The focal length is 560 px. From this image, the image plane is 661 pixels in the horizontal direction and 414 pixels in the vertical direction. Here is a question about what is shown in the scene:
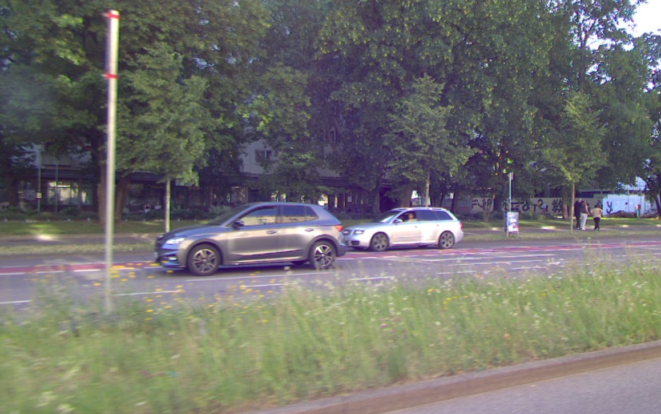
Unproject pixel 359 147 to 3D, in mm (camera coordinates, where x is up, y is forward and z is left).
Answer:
(3036, 29913, -1605)

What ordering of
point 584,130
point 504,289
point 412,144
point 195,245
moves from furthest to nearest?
point 584,130 > point 412,144 > point 195,245 > point 504,289

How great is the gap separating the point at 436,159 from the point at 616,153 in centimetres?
1662

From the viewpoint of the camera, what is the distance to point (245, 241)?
11962mm

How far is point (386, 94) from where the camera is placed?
2650cm

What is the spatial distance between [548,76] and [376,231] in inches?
987

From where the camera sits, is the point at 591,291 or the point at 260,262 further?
the point at 260,262

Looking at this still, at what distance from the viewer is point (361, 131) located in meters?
29.7

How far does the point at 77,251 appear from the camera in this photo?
16.9m

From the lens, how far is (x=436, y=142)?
963 inches

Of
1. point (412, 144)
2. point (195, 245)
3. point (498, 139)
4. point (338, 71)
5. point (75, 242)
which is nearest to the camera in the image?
point (195, 245)

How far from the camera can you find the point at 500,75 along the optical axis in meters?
29.8

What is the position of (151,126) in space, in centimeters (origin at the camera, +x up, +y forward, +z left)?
(256, 1915, 581)

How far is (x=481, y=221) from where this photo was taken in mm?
31390

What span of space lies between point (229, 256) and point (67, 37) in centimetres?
1237

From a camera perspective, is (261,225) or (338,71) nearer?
(261,225)

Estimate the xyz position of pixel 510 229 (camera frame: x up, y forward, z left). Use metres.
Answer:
(-1.07, 26.85, -8.81)

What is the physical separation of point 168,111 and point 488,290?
1440 centimetres

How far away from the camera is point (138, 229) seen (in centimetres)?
2383

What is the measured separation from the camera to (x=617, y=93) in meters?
36.8

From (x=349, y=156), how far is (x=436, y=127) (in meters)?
9.39

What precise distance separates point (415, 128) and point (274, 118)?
6198 millimetres

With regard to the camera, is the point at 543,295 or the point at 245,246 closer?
the point at 543,295
